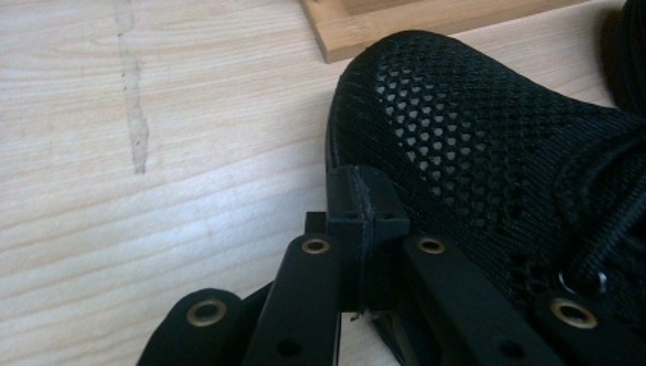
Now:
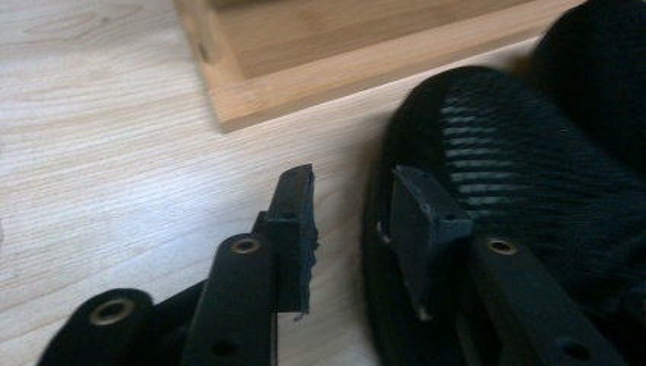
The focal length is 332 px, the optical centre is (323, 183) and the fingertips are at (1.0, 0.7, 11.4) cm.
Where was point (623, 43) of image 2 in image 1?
out of view
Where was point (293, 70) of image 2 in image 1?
[391, 10]
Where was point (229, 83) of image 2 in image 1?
[334, 18]
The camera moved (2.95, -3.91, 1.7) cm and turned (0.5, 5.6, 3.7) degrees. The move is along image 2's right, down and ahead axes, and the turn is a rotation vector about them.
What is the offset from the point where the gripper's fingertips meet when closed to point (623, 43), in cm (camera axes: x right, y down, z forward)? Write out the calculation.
Match in image 1: out of view, so can't triangulate
Depth by eye: about 13.7 cm
Right of the camera = (x - centre x) * depth / focal length = (623 - 323) * 13.7 / 332 = 12.4 cm
Down from the camera = (y - centre y) * depth / focal length = (43 - 183) * 13.7 / 332 = -5.8 cm
From the fingertips = (right, down, depth) - fingertips = (12.4, -5.8, 13.7) - (1.0, 0.7, 11.4) = (11.4, -6.5, 2.3) cm
Is that point where the fingertips would close? no
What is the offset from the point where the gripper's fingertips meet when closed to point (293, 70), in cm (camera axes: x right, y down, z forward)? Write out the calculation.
Match in image 1: (391, 10)
Lens distortion: small
Without the rotation = (391, 10) rotated by (-0.5, -5.6, -3.7) degrees = (347, 13)
Parallax in y = 13 - 70 = -57 px
Pixels from centre = 13 - 183 = -170 px
Depth = (focal length * move down - pixels from centre * move ahead) / parallax = (332 * (-3.91) - (-170) * 1.7) / (-57) = (-1298.12 - (-289)) / (-57) = -1009.12 / (-57) = 17.7 cm
Right of the camera = (x - centre x) * depth / focal length = (293 - 323) * 17.7 / 332 = -1.6 cm
Down from the camera = (y - centre y) * depth / focal length = (70 - 183) * 17.7 / 332 = -6.0 cm
From the fingertips = (right, down, depth) - fingertips = (-1.6, -6.0, 17.7) - (1.0, 0.7, 11.4) = (-2.6, -6.7, 6.3) cm
Is that point where the fingertips would close? no
